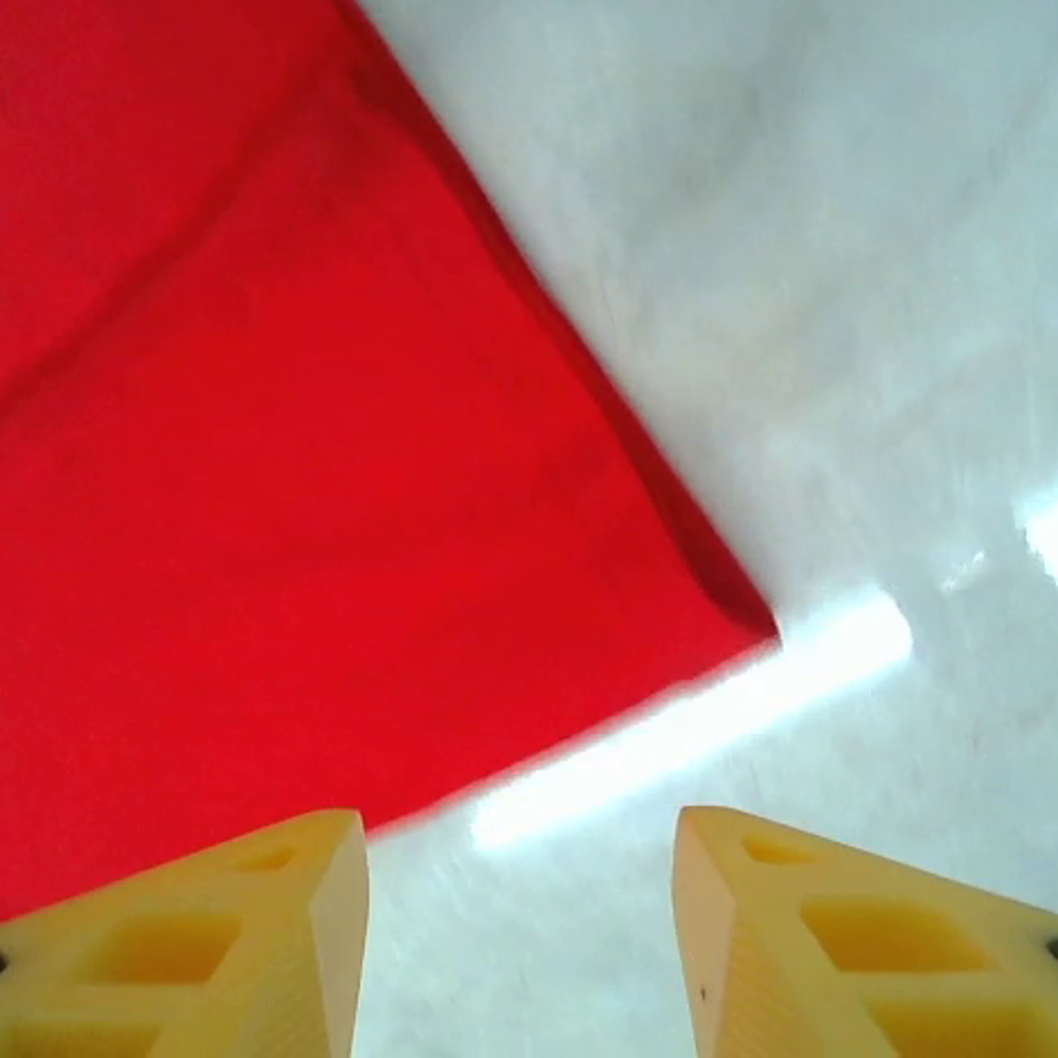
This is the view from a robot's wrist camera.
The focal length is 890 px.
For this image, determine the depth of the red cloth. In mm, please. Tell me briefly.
I'd estimate 192 mm.

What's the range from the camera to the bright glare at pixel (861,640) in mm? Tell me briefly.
Roughly 176 mm.

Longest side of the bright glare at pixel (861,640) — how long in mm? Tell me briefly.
Estimated 112 mm.

